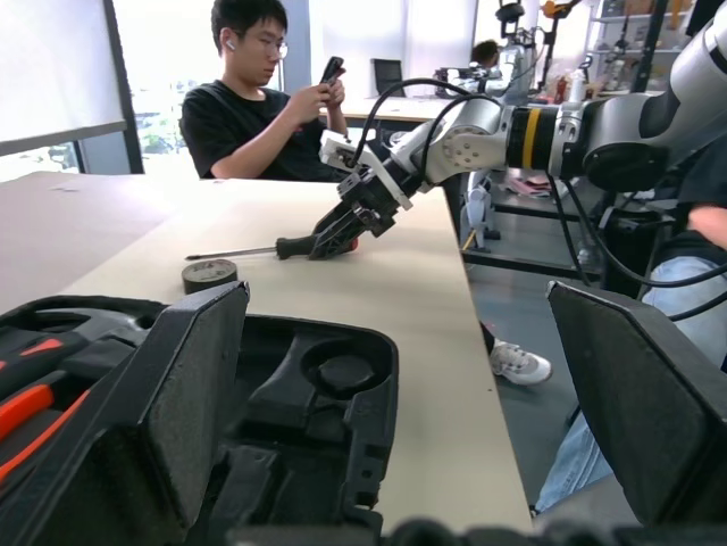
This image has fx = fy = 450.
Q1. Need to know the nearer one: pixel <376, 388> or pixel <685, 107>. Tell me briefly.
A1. Pixel <376, 388> is closer to the camera.

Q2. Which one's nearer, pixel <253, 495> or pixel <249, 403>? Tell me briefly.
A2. Pixel <253, 495> is nearer.

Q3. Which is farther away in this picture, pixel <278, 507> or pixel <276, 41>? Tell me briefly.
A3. I'd go with pixel <276, 41>.

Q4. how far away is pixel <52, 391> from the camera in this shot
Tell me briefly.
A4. Somewhere near 24.9 centimeters.

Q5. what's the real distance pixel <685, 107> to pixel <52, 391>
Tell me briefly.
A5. About 44.7 centimeters apart.

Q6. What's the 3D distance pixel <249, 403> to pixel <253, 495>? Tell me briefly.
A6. Just about 6.1 centimeters.

